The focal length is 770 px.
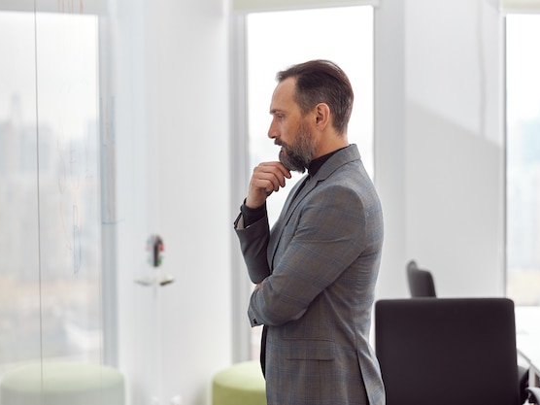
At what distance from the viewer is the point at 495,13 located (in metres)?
4.17

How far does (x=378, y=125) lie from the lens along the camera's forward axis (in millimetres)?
4331

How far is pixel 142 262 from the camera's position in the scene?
330cm

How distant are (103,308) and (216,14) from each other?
2056 millimetres

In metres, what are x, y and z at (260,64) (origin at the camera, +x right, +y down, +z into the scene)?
(-0.05, -0.81, 4.54)

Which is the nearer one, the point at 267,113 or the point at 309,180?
the point at 309,180

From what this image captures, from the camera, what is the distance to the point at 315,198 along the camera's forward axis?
71.1 inches

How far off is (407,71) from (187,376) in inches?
78.3

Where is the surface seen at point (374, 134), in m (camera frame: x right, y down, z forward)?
(0.60, -0.39, 4.40)

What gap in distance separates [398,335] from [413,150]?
192cm

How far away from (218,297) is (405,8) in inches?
74.3

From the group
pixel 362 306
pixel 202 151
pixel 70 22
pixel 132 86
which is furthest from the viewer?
pixel 202 151

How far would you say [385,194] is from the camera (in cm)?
432

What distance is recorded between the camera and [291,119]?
1902mm

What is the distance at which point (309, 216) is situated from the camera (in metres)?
1.79

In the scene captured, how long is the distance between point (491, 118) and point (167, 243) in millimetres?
1926

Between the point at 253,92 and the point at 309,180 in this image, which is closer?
the point at 309,180

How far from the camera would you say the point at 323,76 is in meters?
1.90

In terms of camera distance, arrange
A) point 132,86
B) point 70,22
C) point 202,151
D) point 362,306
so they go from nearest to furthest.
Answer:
1. point 362,306
2. point 70,22
3. point 132,86
4. point 202,151

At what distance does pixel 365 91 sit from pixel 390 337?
221 cm

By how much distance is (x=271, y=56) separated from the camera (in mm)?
4528

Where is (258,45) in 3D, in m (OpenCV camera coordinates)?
(-0.07, -0.93, 4.54)

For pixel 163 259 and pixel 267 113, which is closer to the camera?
pixel 163 259
